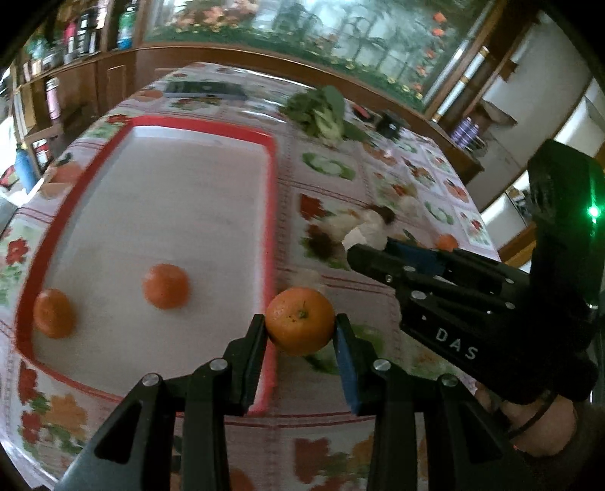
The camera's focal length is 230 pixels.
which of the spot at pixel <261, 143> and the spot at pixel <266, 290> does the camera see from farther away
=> the spot at pixel <261, 143>
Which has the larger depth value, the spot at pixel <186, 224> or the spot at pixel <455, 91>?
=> the spot at pixel <455, 91>
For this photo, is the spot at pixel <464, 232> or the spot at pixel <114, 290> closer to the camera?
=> the spot at pixel <114, 290>
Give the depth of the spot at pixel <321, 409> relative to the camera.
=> 14.8cm
